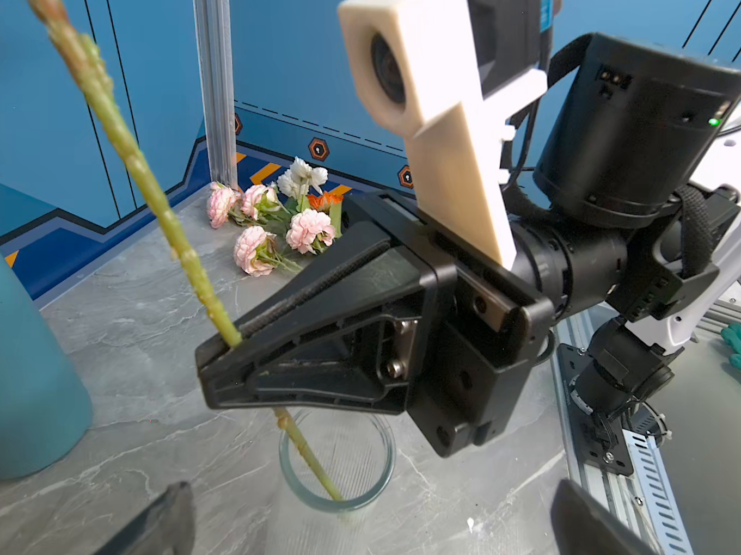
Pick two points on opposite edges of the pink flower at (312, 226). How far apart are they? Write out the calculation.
Actual span ≈ 6.8 cm
Opposite edges: (304, 252), (318, 211)
Span in the image = √((318 − 304)² + (252 − 211)²) = 43 px
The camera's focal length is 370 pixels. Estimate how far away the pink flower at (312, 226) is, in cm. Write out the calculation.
Depth = focal length × actual span ÷ span in the image = 370 × 6.8 ÷ 43 = 58.5 cm
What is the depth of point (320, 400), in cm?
14.0
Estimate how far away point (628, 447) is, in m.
0.50
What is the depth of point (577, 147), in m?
0.15
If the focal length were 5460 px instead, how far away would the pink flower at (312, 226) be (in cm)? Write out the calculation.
Depth = focal length × actual span ÷ span in the image = 5460 × 6.8 ÷ 43 = 863.4 cm
